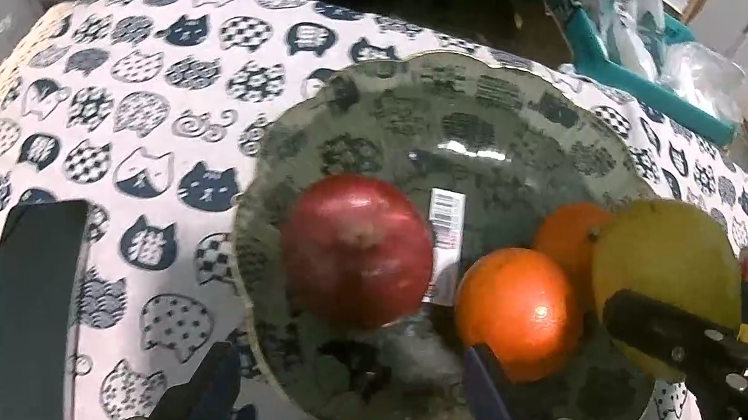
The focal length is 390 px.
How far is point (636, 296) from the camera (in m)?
0.11
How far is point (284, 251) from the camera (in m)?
0.17
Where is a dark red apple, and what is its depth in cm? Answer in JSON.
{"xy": [356, 245], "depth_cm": 16.2}
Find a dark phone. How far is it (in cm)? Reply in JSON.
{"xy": [29, 334], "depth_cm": 16.5}
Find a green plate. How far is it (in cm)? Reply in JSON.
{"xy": [445, 121], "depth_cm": 26.2}
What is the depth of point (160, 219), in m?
0.22
